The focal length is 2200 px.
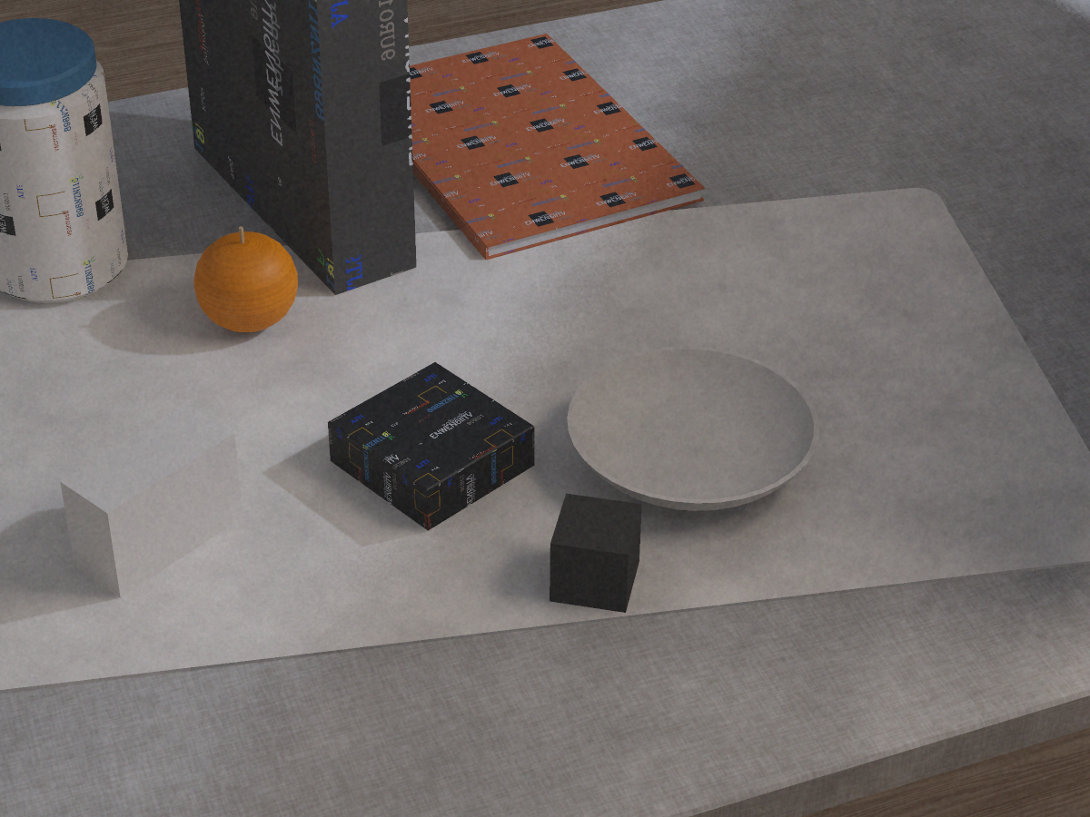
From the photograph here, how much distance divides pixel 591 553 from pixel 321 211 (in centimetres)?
31.9

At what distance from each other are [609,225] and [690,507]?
297mm

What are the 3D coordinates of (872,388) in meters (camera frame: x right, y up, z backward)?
(0.186, 0.012, -1.246)

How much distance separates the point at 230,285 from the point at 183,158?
22.0 centimetres

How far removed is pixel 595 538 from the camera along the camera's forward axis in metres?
1.084

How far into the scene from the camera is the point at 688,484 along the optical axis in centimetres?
117.2

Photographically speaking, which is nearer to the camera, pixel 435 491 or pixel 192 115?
pixel 435 491

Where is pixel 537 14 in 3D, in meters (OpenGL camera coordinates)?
(-0.011, 0.560, -3.126)

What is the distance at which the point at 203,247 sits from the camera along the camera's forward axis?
135.6cm

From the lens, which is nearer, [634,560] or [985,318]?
[634,560]

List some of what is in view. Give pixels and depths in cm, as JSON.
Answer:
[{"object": "cube", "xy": [595, 553], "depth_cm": 107.9}, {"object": "book", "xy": [534, 148], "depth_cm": 142.8}]

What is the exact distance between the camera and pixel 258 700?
3.452ft

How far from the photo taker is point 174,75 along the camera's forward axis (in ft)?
9.785

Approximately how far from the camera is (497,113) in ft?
4.798

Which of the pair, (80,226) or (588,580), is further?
(80,226)

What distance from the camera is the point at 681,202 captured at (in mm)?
1393

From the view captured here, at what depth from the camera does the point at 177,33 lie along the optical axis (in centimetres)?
307.7

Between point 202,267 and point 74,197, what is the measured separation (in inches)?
3.33
